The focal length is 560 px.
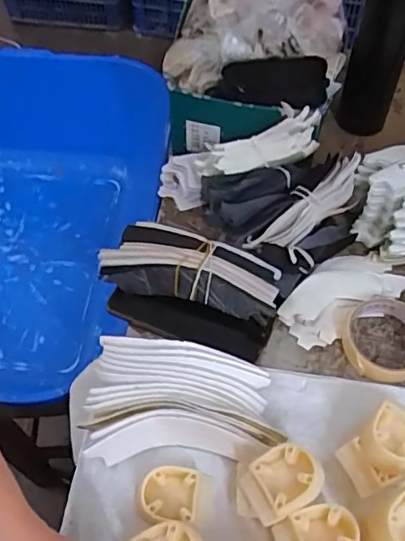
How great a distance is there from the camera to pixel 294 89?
60.5 cm

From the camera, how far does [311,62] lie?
59.8 cm

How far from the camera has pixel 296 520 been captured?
16.25 inches

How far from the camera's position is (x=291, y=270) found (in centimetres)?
58.8

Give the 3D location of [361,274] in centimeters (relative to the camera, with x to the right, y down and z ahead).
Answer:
(17.3, 0.5, 59.7)

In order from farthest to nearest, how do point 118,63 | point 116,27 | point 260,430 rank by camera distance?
point 116,27 → point 118,63 → point 260,430

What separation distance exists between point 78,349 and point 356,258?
43.5 centimetres

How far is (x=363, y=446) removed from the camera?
0.45m

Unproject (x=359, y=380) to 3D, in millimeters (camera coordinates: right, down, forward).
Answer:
(153, 108, 529)

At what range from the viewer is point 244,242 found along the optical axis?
23.51 inches

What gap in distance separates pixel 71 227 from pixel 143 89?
0.832 ft

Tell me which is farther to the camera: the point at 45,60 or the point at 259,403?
the point at 45,60

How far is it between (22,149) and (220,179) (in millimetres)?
556

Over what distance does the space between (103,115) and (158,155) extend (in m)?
0.11

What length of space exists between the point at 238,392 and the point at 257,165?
9.75 inches

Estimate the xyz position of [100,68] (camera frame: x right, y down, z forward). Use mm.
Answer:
(-161, -319, 932)

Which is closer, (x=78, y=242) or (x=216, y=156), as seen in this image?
(x=216, y=156)

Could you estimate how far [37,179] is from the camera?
101.5 cm

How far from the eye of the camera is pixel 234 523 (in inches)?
18.04

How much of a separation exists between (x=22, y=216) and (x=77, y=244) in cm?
10.6

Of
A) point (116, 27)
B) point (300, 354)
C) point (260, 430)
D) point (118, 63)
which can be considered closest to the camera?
point (260, 430)

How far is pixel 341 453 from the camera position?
0.47 metres

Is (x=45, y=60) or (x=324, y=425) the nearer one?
(x=324, y=425)
